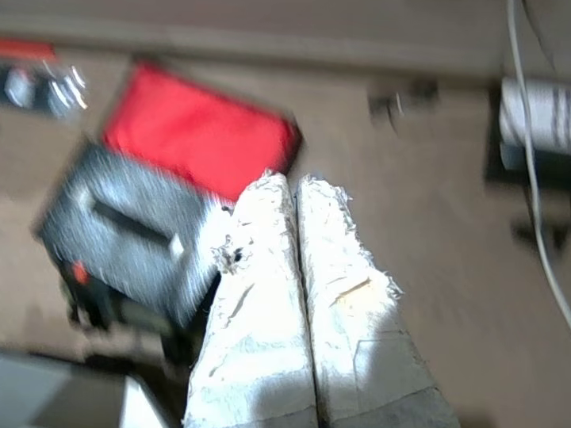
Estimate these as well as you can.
Is point (534,55) at less than 100 cm from the camera? Write 1 for yes and 0 for no. -> 1
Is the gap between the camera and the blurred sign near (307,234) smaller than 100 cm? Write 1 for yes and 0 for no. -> blurred sign not visible
Work out how far point (166,111) is from the camera's viewpoint. Roughly is fine. -> 84 cm
Straight-line distance, point (351,73) to the case near (119,237)? Roughly is fine. -> 46 cm
